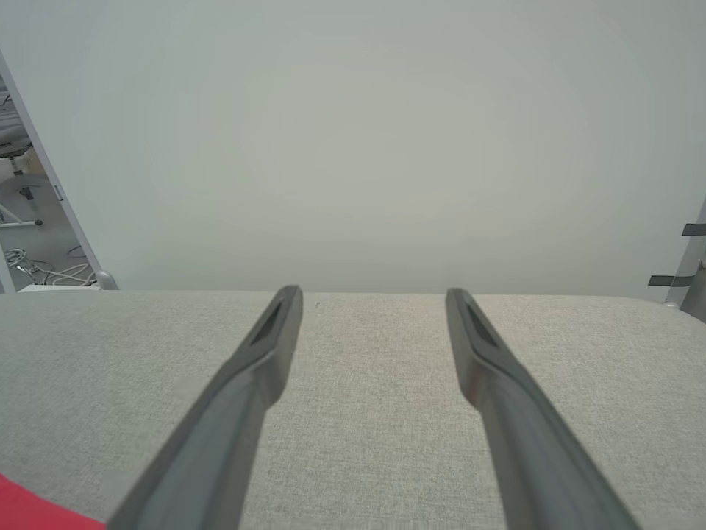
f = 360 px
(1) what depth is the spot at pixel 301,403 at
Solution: The range from the camera to the spot at pixel 301,403 is 31.6 centimeters.
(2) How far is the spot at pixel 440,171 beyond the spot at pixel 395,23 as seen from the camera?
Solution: With the spot at pixel 395,23 set to zero depth, the spot at pixel 440,171 sits at 8.9 centimeters.
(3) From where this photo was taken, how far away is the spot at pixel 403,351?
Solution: In camera coordinates, the spot at pixel 403,351 has a depth of 36.7 centimeters.
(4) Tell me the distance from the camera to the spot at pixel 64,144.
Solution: The camera is separated from the spot at pixel 64,144 by 71.2 centimeters.
